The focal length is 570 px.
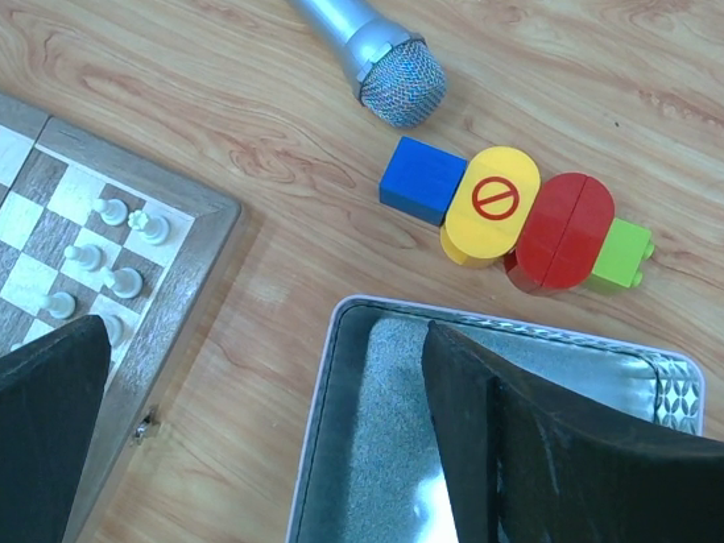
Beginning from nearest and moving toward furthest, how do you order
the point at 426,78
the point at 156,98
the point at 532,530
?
1. the point at 532,530
2. the point at 426,78
3. the point at 156,98

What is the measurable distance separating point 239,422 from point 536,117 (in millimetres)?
251

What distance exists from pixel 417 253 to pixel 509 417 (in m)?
0.25

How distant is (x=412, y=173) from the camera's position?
0.31 meters

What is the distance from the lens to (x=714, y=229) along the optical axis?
0.33 meters

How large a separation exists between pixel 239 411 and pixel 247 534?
0.07 m

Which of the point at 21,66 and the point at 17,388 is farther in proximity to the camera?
the point at 21,66

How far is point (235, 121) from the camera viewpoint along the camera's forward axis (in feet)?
1.17

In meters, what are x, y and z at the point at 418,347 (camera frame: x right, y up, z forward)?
(0.031, -0.043, 0.328)

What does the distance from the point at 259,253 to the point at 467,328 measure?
12.9 cm

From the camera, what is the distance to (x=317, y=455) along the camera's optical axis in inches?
12.59

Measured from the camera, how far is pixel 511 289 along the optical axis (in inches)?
13.12

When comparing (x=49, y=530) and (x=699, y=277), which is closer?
(x=49, y=530)

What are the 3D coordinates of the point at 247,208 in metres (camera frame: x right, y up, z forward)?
(-0.072, 0.039, 0.347)

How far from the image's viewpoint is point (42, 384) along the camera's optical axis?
10.2 centimetres

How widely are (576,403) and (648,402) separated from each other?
0.26 meters

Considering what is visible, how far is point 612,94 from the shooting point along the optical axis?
13.76 inches

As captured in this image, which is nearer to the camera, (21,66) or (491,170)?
(491,170)

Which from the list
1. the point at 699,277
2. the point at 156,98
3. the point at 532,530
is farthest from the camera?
the point at 156,98

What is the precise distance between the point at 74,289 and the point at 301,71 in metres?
0.20

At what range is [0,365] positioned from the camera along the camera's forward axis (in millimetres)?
100

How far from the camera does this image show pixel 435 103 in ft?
1.07

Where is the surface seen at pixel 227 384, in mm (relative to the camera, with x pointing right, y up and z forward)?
(-80, -67, 330)
